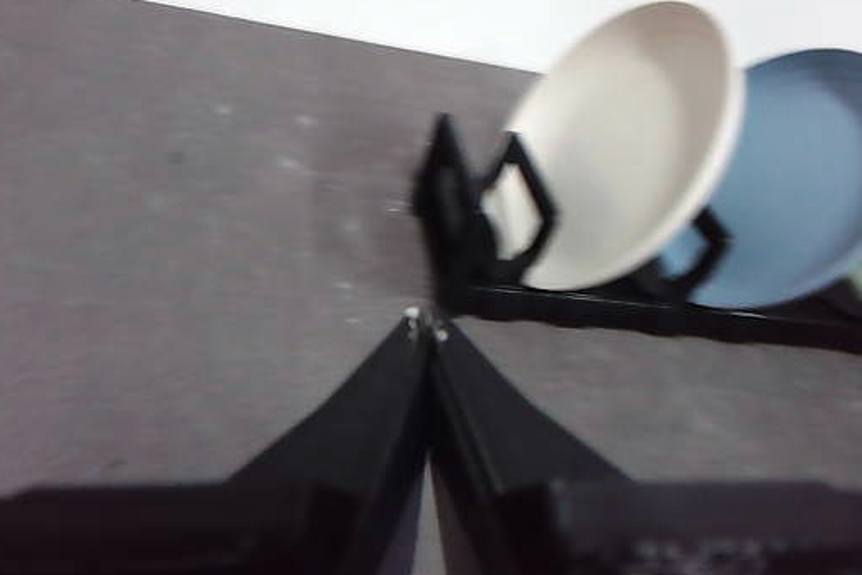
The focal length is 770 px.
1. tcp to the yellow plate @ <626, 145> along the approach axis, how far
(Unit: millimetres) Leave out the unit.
375
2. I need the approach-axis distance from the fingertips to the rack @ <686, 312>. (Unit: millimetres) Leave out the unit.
325
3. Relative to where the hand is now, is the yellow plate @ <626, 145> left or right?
right
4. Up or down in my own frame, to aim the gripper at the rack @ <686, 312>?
down
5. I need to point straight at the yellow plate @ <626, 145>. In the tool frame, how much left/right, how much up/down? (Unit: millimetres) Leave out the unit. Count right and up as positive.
(133, -87)
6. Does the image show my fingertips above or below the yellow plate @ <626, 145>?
below
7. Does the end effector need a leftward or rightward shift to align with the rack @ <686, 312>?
right
